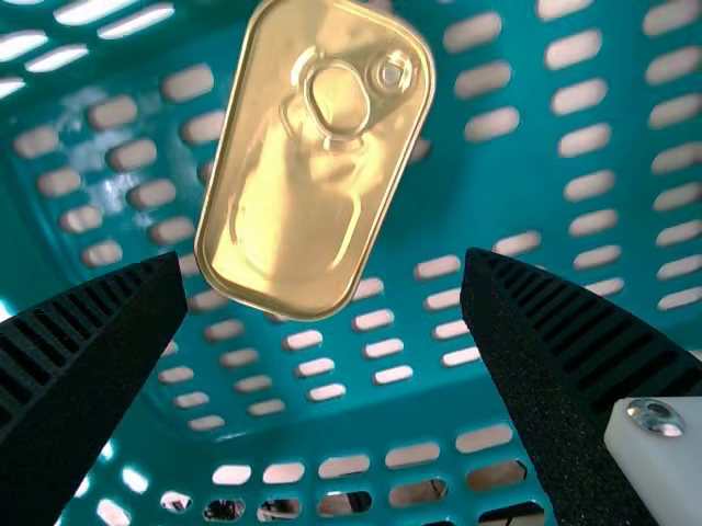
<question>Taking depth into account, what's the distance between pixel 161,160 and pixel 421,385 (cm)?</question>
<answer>~16.6 cm</answer>
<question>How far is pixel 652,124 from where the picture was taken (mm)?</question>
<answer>It's roughly 172 mm from the lens.</answer>
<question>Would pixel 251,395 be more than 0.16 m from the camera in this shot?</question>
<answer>yes</answer>
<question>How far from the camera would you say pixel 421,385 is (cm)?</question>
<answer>22.5 cm.</answer>
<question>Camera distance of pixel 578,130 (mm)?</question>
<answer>I'd say 174 mm.</answer>
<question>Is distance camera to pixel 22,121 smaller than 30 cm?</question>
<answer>yes</answer>
